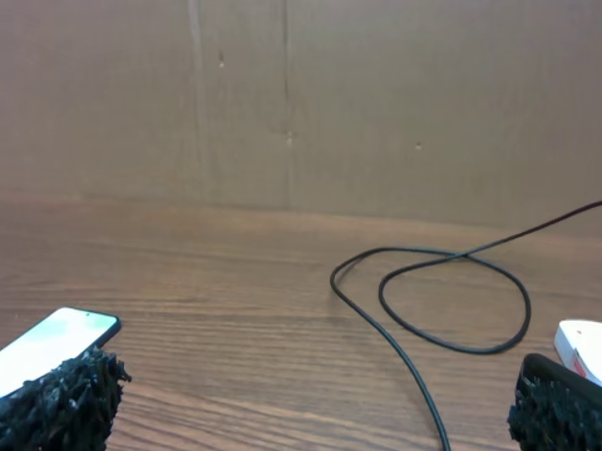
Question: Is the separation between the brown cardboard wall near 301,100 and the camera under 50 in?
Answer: Yep.

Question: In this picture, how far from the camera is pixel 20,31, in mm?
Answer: Its depth is about 653 mm.

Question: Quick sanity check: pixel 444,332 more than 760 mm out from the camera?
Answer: Nope.

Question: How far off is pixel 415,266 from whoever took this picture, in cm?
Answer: Roughly 49.1 cm from the viewpoint.

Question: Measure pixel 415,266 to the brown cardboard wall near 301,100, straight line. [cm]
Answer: The distance is about 28.6 cm.

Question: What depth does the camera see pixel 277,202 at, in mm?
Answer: I'd estimate 659 mm.

